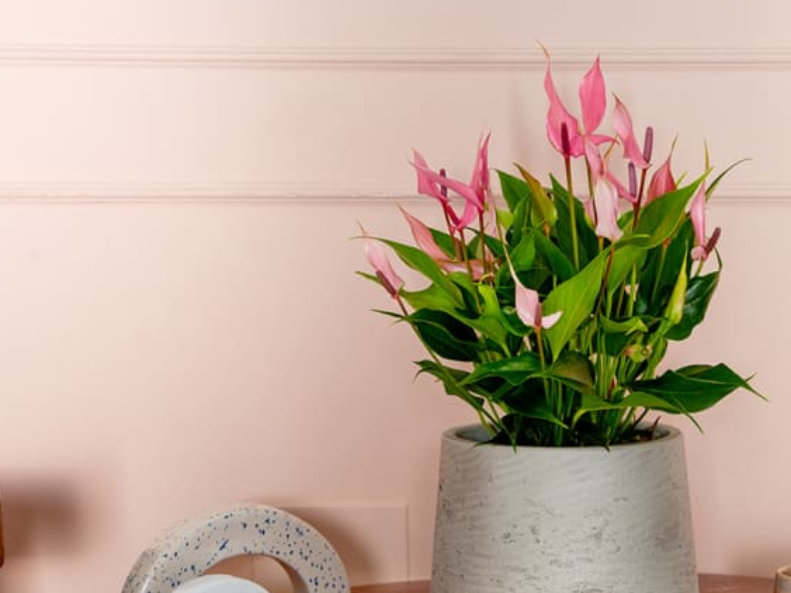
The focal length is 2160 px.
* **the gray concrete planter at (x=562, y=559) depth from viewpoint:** 1.55 metres
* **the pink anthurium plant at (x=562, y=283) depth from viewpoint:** 1.54 metres
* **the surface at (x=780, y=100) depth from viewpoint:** 2.09 metres
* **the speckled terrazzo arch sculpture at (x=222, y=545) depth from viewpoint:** 1.68 metres
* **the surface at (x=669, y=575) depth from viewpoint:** 1.59 metres
